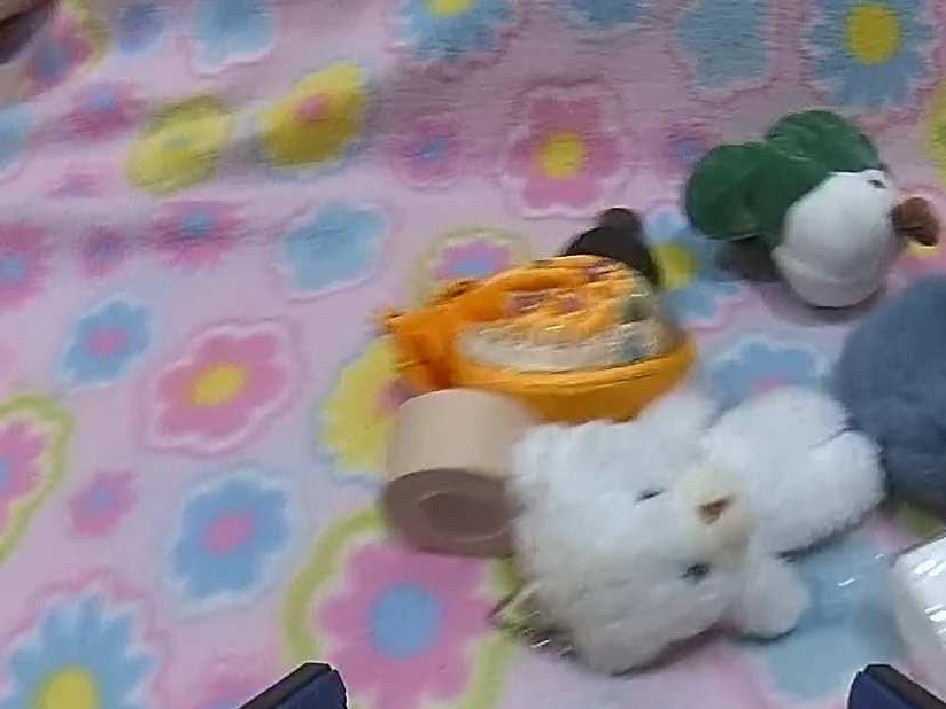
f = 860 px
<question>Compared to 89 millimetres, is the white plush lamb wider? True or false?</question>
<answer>False</answer>
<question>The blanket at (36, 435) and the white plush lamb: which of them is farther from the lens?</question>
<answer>From the camera's viewpoint, the farther of the blanket and the white plush lamb is the blanket.</answer>
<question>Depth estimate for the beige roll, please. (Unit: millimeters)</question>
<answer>The beige roll lies at roughly 214 millimetres from the camera.</answer>
